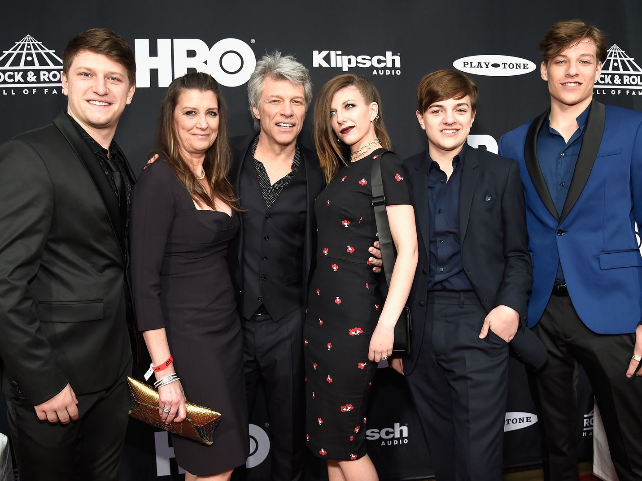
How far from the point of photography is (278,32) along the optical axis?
9.15 ft

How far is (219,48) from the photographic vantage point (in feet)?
9.05

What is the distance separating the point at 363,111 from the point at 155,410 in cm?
142

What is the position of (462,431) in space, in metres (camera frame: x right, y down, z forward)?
(0.57, 0.77, 2.02)

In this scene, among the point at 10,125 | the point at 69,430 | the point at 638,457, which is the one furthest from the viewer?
the point at 10,125

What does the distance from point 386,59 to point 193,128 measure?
135 centimetres

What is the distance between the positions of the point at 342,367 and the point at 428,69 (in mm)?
1835

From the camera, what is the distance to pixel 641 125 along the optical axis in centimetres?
203

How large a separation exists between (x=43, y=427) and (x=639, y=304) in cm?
227

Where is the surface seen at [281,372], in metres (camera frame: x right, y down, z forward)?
(-0.18, 0.60, 2.30)

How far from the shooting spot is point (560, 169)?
2.14 m

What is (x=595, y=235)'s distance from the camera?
6.72 feet

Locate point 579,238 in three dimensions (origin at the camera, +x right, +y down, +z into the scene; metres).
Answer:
(1.07, -0.01, 2.06)

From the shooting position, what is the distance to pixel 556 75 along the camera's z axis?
215 centimetres

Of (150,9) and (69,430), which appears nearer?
(69,430)

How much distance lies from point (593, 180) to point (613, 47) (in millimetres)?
1513

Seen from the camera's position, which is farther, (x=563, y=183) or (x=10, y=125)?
(x=10, y=125)

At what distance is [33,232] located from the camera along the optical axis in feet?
5.20

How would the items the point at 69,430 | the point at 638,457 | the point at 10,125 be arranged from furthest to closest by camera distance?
the point at 10,125 > the point at 638,457 > the point at 69,430

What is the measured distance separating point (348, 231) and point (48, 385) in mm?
1169

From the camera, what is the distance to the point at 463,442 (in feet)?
6.60

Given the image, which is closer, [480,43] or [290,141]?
[290,141]

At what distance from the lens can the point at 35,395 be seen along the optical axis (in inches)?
62.7
